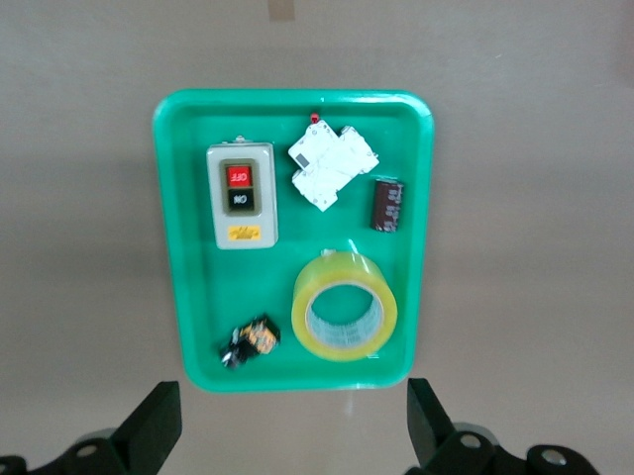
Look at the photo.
### where is the tape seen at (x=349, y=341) relative to the camera? answer as x, y, z in cm, using x right, y down, z forward.
3.2, 11.1, 42.5

### camera frame is x right, y down, z forward. where is the white breaker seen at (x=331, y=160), in cm?
1.1, -7.6, 36.2

### What would the camera-frame (x right, y down, z forward) coordinates of the small dark cylindrical capacitor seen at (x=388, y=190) be, in cm, if you shifted the origin to the gripper's fingertips?
7.9, -11.3, 21.8

